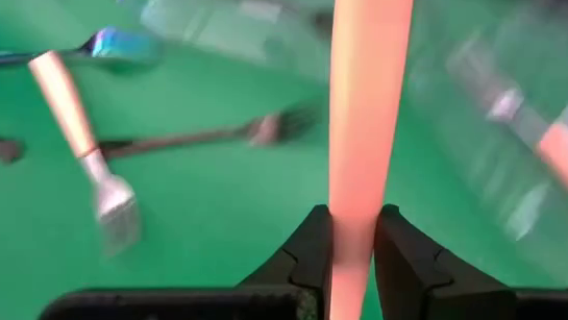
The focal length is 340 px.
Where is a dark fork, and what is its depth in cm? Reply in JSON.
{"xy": [275, 128], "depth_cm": 28.2}
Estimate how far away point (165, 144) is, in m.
0.29
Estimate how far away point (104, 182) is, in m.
0.27
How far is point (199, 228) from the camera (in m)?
0.26
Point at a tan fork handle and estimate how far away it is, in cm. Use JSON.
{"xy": [50, 72], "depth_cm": 30.0}
